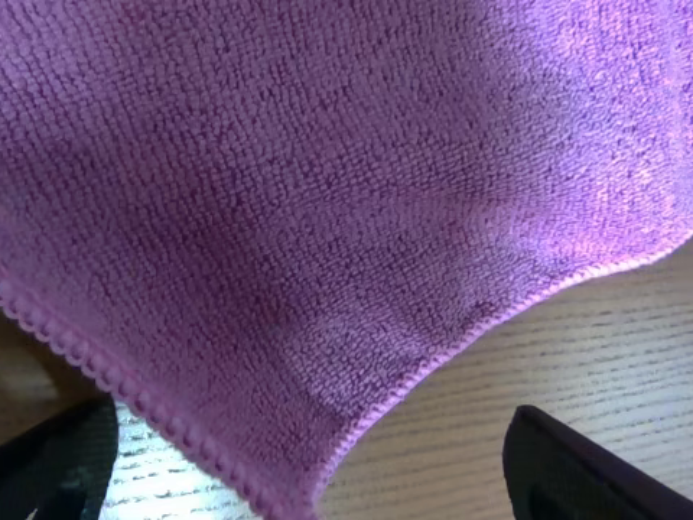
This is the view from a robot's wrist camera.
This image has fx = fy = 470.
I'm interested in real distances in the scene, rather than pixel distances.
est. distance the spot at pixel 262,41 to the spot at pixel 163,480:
95 mm
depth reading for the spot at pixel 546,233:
123 mm
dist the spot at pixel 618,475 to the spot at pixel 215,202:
79 mm
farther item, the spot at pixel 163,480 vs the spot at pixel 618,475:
the spot at pixel 163,480
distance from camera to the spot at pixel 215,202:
90 mm
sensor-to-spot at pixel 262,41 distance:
88 mm
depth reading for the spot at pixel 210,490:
105 mm
